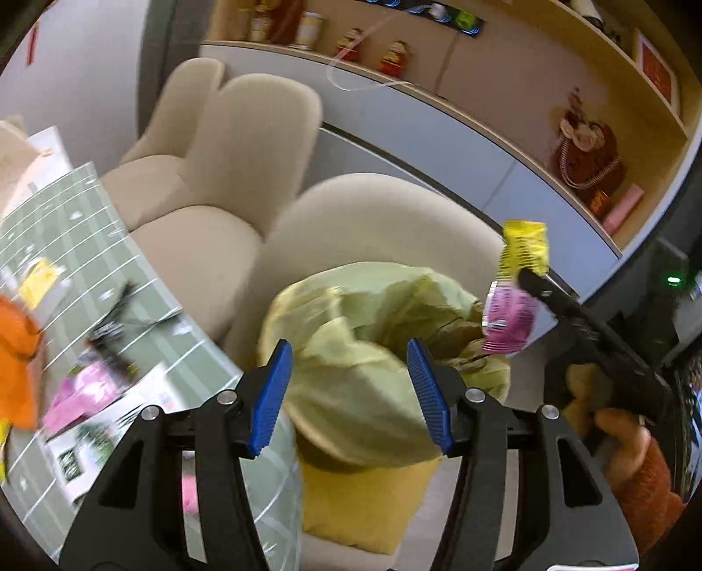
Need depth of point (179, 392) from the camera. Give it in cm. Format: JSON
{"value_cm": 19}
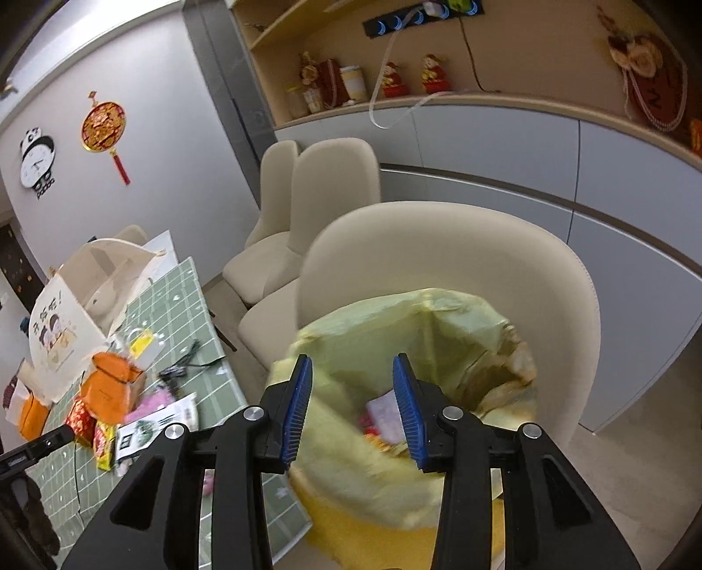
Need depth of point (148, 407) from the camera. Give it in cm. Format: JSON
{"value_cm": 28}
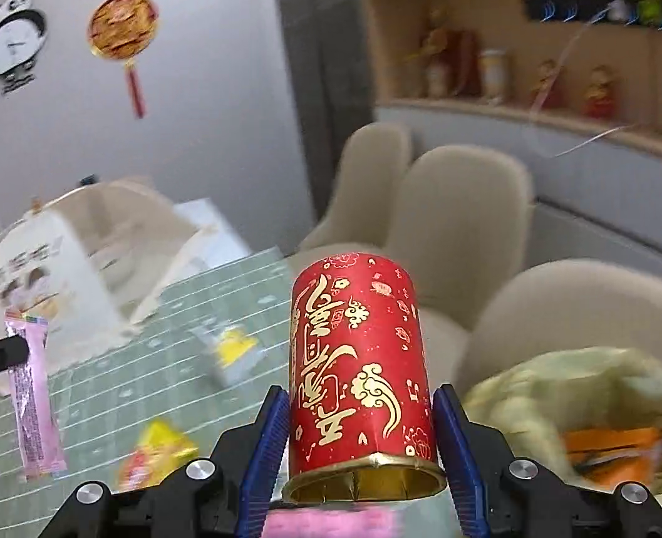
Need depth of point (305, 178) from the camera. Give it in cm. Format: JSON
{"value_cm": 228}
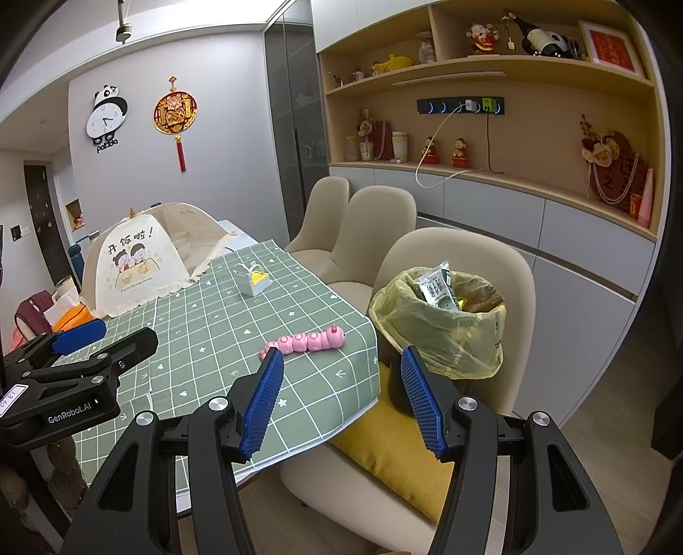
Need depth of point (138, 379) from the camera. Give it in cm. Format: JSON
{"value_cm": 37}
